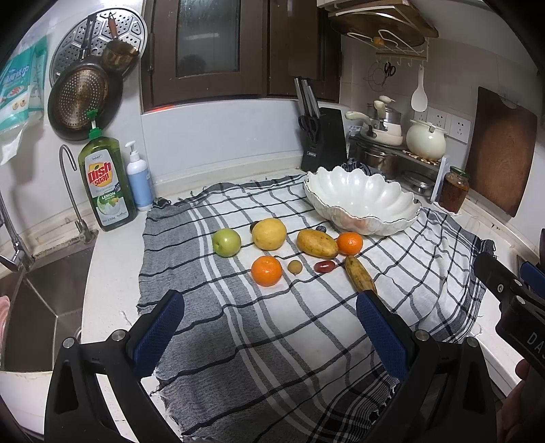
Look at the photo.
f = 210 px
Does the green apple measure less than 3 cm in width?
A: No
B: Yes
A

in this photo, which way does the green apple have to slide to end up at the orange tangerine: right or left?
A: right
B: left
A

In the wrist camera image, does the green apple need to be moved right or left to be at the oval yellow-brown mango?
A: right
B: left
A

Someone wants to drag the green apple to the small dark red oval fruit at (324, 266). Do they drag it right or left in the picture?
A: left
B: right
B

